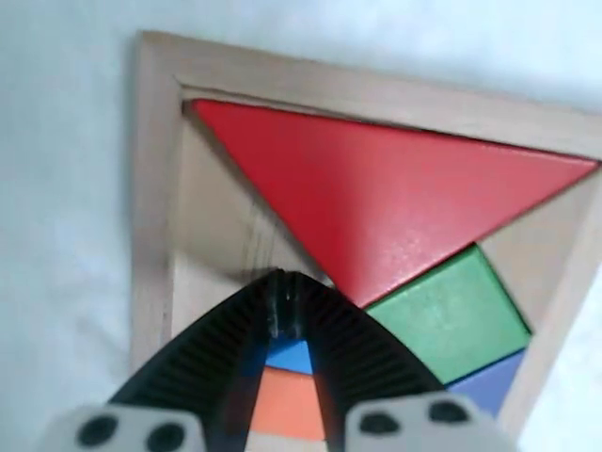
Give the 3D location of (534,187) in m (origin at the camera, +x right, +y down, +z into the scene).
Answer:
(0.052, -0.009, 0.100)

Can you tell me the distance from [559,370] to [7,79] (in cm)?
16.6

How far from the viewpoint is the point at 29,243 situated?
0.378ft

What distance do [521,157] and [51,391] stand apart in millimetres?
151

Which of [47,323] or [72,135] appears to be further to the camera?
[47,323]

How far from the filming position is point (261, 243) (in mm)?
112

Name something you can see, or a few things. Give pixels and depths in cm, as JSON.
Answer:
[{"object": "green square", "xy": [451, 316], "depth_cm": 11.5}, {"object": "red triangle", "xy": [375, 198], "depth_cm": 10.3}, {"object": "wooden tray", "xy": [150, 187], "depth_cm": 10.7}]

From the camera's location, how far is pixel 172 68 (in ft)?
0.32

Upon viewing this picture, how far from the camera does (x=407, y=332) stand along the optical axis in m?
0.12

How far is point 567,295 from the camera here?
0.378 feet

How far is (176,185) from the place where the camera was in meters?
0.11

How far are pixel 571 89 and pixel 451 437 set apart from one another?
7.9 cm

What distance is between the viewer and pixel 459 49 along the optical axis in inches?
3.71

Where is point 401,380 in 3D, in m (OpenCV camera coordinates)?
(0.018, 0.031, 0.086)

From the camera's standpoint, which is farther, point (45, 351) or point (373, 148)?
point (45, 351)

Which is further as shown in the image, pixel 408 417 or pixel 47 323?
pixel 47 323

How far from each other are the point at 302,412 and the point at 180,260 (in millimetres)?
60

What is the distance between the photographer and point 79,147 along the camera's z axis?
0.10m
